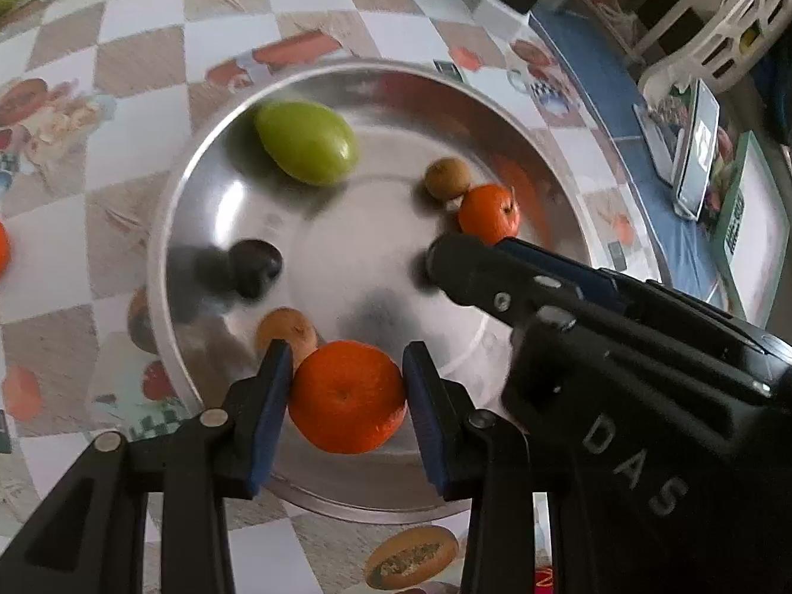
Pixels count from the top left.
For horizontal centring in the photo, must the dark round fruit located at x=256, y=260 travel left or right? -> right
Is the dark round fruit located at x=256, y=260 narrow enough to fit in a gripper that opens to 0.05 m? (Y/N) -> Y
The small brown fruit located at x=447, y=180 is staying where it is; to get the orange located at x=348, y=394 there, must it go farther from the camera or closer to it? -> farther
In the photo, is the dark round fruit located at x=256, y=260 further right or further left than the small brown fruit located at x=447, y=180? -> left
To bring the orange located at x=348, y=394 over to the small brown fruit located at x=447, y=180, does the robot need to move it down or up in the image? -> up
